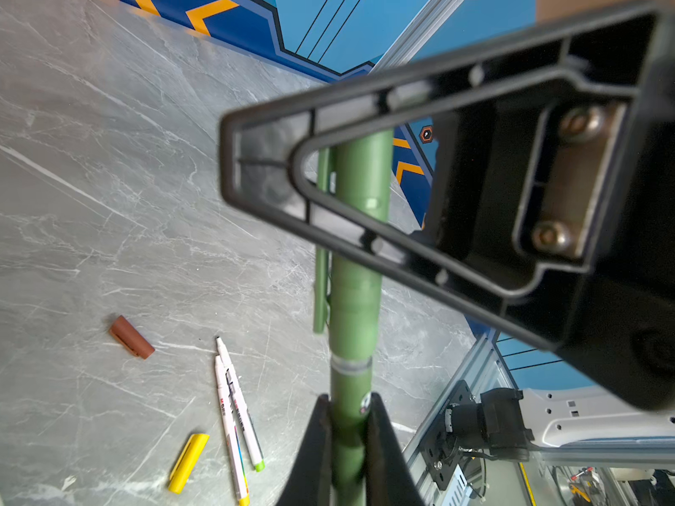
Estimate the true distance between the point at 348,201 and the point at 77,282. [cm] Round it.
distance from the point at 348,201 to the point at 77,282 is roughly 31 cm
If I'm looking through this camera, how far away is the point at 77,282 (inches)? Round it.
The point at 77,282 has a depth from the camera of 10 in.
